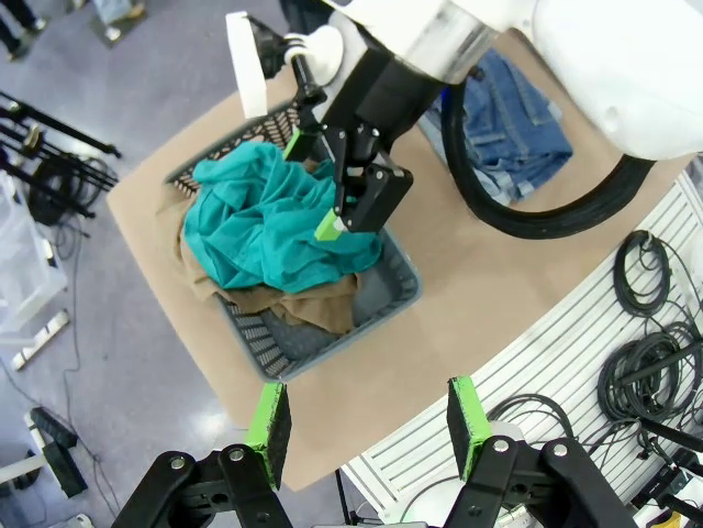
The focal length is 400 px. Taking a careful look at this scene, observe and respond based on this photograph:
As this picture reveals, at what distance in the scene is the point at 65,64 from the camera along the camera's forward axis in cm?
163.8

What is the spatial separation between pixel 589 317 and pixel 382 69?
2.310 ft

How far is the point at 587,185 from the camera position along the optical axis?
0.59 meters

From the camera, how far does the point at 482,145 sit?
537mm

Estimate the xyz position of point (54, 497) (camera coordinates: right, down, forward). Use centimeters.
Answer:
(-154.7, 121.4, 140.4)

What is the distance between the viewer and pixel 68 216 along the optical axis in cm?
155.7

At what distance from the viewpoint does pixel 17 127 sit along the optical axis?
0.82m

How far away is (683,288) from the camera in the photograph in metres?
0.69

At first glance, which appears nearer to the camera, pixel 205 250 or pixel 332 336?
pixel 205 250

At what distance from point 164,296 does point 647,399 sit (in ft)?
3.19

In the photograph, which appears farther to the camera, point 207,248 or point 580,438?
point 580,438

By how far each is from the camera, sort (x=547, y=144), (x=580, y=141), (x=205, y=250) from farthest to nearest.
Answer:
(x=580, y=141) → (x=547, y=144) → (x=205, y=250)

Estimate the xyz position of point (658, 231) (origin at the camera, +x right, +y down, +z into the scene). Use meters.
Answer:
(0.697, -0.076, 0.715)

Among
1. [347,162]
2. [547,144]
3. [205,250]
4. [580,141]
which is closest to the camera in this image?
[347,162]

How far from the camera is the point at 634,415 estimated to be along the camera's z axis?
0.65m

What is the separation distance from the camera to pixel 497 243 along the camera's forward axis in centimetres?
58.6

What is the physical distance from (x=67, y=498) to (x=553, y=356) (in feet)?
6.94

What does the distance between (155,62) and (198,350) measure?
5.470 feet

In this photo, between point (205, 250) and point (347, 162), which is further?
point (205, 250)

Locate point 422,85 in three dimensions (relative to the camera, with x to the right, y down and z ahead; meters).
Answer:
(0.044, -0.111, 0.229)

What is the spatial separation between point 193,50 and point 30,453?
2236 mm

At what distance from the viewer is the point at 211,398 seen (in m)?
1.46

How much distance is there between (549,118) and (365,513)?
58.34 inches
